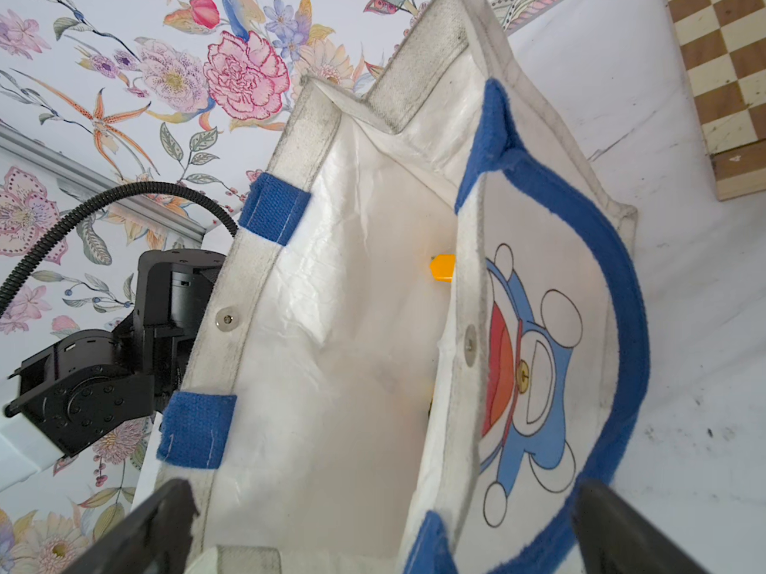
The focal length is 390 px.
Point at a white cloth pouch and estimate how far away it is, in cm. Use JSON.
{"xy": [396, 411], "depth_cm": 32.7}
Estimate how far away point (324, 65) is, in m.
0.596
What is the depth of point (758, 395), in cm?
24.0
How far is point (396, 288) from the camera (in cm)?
34.0
